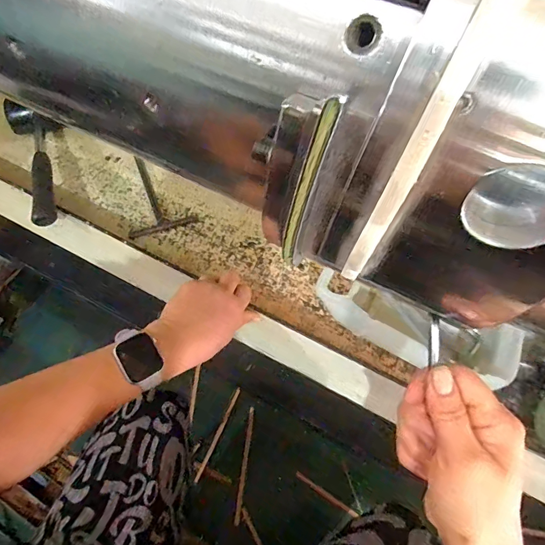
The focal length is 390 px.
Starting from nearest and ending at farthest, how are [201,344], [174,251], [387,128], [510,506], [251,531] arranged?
[387,128]
[510,506]
[201,344]
[174,251]
[251,531]

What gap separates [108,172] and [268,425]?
1.928 ft

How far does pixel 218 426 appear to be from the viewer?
0.801 m

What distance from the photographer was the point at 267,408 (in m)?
0.830

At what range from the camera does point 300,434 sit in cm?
81.3

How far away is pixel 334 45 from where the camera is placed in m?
0.162

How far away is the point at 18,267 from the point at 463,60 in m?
0.977

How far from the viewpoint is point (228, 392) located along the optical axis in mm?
821

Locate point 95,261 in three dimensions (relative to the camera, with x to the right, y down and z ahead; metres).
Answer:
(-0.241, -0.014, 0.503)

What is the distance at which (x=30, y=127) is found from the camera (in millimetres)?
585

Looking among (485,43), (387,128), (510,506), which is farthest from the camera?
(510,506)

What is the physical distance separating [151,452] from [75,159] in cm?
46.3

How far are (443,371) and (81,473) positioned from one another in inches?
18.84

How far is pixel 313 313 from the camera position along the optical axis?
0.517 metres

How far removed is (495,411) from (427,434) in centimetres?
4.3

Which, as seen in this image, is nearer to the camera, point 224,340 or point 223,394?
point 224,340

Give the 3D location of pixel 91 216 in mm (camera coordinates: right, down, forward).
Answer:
(-267, -82, 545)

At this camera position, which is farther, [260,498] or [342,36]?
[260,498]

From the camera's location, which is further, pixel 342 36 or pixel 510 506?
pixel 510 506

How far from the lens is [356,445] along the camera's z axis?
2.608 feet

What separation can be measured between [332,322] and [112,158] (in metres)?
0.430

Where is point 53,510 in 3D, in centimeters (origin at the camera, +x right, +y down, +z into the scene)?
(-28.3, 30.8, 47.6)

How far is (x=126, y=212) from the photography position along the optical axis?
0.560 metres
